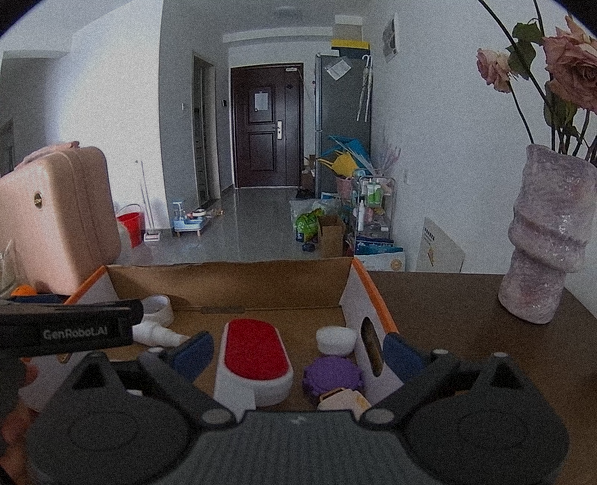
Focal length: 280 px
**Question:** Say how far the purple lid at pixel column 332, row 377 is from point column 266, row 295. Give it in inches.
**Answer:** approx 5.6in

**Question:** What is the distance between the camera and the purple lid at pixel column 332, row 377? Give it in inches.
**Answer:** Approximately 8.9in.

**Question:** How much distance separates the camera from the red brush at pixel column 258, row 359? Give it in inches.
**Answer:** Depth: 7.7in.

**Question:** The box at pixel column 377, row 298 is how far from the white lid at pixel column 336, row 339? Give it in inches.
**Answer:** Around 2.4in, point to point.

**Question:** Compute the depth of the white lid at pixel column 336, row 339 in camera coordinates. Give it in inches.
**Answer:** Roughly 10.7in from the viewpoint.

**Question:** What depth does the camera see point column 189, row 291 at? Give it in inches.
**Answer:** Somewhere near 12.9in.

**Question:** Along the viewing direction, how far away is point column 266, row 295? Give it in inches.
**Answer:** About 13.2in from the camera.

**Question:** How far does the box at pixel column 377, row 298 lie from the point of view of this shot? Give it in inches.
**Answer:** It's 9.6in away.

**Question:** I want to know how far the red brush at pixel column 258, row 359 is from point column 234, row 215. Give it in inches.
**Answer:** Just about 127.1in.

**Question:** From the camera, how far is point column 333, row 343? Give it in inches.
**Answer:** It's 10.5in away.

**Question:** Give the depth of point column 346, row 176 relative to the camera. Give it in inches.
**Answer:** 91.6in or so.

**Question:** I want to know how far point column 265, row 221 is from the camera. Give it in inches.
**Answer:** I'd say 118.5in.

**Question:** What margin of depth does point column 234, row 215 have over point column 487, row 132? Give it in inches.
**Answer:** 101.7in farther.

